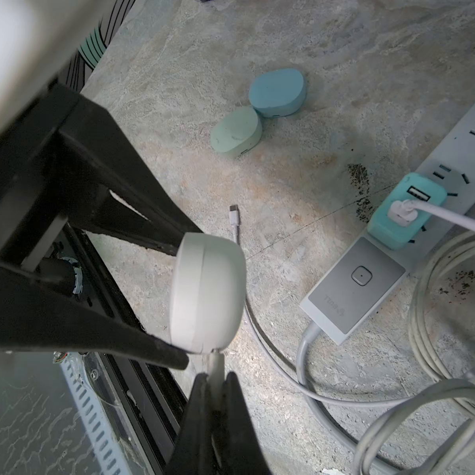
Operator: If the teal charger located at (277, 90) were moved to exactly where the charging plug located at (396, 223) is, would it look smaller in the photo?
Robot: no
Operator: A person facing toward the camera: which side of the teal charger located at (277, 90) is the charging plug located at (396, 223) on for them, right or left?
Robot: left
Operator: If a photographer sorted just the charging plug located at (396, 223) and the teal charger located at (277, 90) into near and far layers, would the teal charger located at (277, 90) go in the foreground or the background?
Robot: the background
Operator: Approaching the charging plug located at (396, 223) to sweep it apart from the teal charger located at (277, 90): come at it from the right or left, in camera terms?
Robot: left
